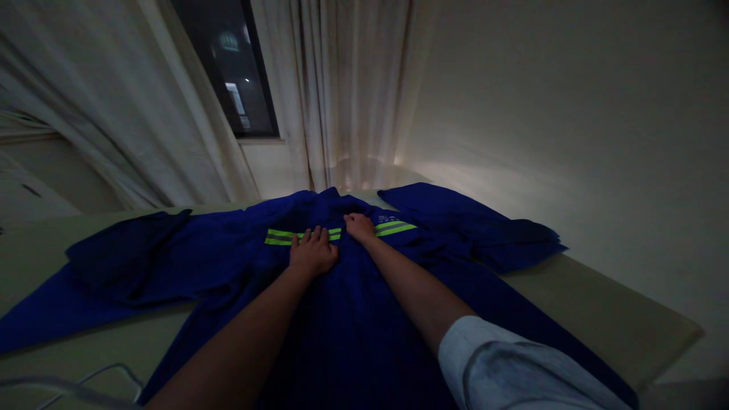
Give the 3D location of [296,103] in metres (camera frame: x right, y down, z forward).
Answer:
(-0.371, -0.750, 1.040)

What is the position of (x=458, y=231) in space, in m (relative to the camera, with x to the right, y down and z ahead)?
(0.264, 0.114, 0.471)

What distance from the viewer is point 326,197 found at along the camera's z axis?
22.82 inches

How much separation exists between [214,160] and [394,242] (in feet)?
4.017

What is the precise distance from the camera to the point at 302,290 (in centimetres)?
30.5

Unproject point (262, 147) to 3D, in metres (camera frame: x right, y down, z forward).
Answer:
(-0.708, -0.502, 1.296)

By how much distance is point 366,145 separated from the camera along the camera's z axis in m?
1.395

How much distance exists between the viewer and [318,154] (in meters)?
1.276

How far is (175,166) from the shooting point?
3.490 feet

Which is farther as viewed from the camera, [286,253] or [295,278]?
[286,253]

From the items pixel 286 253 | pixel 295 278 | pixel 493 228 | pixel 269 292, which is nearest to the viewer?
pixel 269 292

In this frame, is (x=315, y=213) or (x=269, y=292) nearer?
(x=269, y=292)

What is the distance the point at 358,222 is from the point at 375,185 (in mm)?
1200

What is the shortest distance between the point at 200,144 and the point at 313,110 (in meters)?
0.698

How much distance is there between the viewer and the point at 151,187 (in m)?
1.082

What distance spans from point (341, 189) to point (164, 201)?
121.8cm

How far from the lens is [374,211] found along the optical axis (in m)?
0.587

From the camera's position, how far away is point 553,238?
1.658 feet

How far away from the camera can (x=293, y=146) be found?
118.2 centimetres

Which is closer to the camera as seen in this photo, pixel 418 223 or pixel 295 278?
pixel 295 278

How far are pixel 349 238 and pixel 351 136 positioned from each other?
3.780 ft

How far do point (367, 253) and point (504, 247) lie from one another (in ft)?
1.103

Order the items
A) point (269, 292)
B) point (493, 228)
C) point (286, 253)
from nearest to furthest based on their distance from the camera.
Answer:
1. point (269, 292)
2. point (286, 253)
3. point (493, 228)
